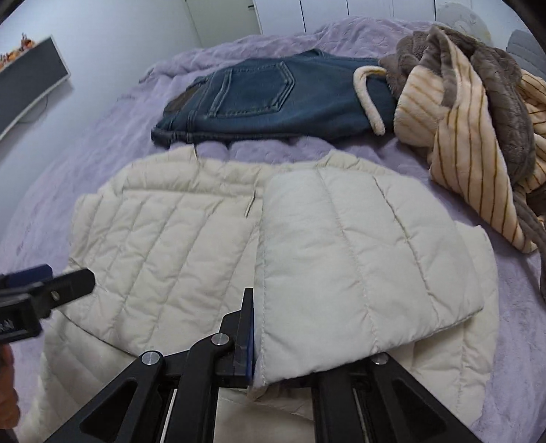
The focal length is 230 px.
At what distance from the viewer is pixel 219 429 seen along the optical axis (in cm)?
9.7

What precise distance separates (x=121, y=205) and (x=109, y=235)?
0.045 m

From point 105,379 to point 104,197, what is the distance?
22.5 cm

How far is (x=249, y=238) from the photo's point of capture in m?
0.191

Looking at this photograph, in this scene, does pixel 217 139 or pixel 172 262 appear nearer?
pixel 172 262

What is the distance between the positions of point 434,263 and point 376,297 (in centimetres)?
5.5

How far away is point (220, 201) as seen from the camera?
0.222 meters

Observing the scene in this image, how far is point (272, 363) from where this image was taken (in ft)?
0.219

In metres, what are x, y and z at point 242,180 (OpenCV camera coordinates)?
(-0.032, -0.043, 0.235)

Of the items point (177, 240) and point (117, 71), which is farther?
point (117, 71)

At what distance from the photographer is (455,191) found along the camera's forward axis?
0.197 meters

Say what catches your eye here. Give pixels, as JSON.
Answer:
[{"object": "wall-mounted dark screen", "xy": [14, 94]}, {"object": "cream jacket panel", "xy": [360, 259]}]

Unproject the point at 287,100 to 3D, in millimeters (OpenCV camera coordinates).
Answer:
(24, -186, 313)

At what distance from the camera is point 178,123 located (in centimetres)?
34.1

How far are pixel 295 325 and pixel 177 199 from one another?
0.202m

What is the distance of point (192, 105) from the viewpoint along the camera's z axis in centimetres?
34.1

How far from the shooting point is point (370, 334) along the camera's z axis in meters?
0.067

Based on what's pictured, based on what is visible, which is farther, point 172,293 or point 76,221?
point 76,221
